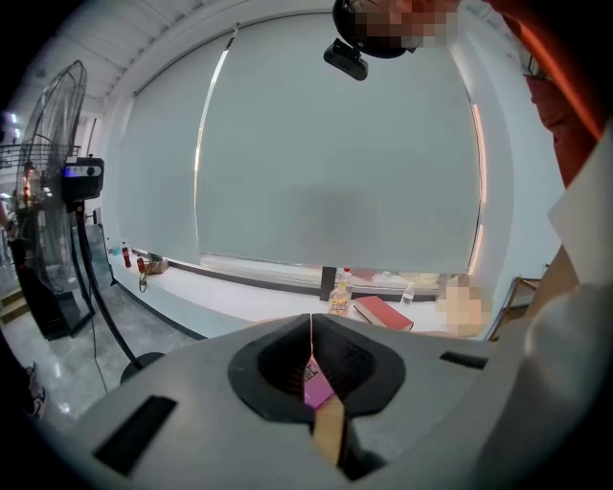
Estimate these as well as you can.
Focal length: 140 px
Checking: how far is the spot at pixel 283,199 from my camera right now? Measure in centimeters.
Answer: Its depth is about 67.9 centimeters.
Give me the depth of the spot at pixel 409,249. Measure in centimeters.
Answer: It's about 64.9 centimeters away.
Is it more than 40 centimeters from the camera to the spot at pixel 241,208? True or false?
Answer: True.
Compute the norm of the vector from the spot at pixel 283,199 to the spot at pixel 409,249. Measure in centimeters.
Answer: Around 68.1 centimeters.
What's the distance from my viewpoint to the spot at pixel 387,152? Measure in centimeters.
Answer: Its depth is about 56.5 centimeters.
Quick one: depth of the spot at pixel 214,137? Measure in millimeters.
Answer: Depth: 650 millimeters.
